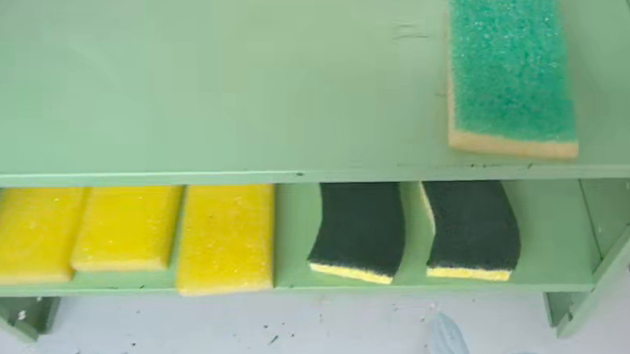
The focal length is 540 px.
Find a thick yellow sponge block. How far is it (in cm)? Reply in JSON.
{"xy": [32, 228], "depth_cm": 41.7}
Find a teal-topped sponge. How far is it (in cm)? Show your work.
Pixel: (510, 84)
Endpoints: (449, 69), (567, 69)
Apparent span = 567 - 449 = 118 px
Physical span: about 6.7 cm
Depth = focal length * physical span / apparent span = 540 * 6.7 / 118 = 30.7 cm
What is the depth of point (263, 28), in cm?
35.7
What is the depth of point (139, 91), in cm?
32.6
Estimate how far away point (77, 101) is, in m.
0.322
